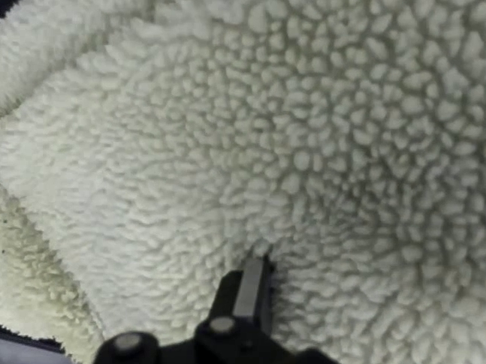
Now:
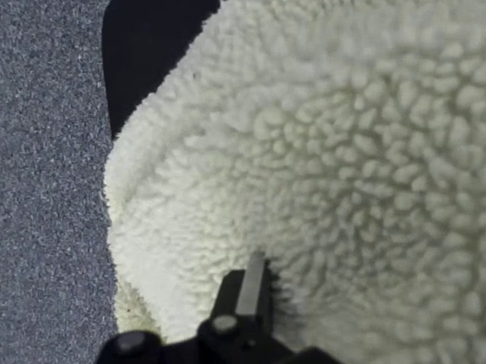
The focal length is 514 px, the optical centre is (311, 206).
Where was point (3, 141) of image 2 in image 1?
out of view
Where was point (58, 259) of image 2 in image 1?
out of view
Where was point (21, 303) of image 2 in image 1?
out of view
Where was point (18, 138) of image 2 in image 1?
out of view
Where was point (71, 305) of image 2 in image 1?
out of view
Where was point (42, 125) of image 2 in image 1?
out of view
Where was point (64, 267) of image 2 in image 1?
out of view
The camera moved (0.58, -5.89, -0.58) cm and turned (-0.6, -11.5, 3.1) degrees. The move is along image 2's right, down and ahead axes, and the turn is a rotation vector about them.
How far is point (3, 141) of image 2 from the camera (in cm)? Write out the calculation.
Same point in image 1: out of view, so can't triangulate
Depth by eye ≈ 148.1 cm
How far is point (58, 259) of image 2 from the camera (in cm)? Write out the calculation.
Same point in image 1: out of view, so can't triangulate
Depth by eye ≈ 154.3 cm
